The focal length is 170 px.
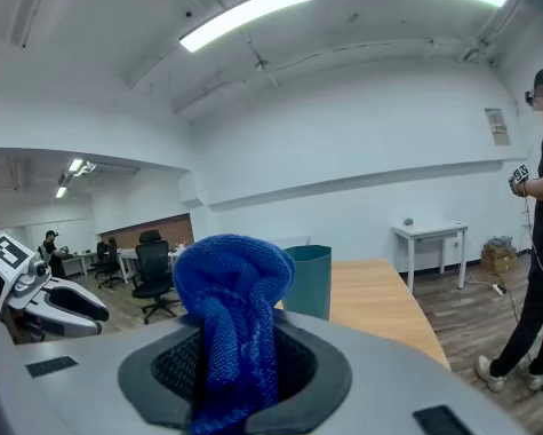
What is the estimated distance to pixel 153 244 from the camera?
7.226 feet

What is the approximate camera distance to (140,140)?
1.87 metres

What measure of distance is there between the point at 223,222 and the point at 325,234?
1.73 m

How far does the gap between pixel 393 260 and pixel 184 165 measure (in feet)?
11.82

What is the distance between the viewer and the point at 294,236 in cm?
270.1

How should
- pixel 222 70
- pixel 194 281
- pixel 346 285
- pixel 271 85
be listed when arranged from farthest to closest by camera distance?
pixel 271 85 → pixel 222 70 → pixel 346 285 → pixel 194 281

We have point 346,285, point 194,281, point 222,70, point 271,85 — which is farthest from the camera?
point 271,85

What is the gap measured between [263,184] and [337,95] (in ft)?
5.68

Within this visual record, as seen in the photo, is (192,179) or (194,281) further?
(192,179)

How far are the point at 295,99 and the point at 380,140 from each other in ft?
4.38

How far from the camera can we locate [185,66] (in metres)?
1.80

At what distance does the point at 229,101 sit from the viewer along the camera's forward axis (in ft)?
8.64

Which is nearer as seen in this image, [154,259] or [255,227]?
[154,259]

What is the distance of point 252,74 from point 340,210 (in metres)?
2.36

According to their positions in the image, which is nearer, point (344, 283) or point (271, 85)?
point (344, 283)

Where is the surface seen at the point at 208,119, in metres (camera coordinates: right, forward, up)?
(-1.084, 2.792, 1.809)

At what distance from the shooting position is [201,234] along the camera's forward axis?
3.08m

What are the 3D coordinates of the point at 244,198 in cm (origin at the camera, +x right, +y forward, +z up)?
(-44.6, 281.7, 31.4)

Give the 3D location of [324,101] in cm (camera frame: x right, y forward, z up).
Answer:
(81.2, 228.5, 167.0)

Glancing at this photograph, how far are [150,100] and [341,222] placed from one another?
3.45 meters

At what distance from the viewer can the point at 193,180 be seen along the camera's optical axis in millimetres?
2801

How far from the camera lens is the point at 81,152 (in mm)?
1151

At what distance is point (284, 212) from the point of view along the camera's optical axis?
2716 mm
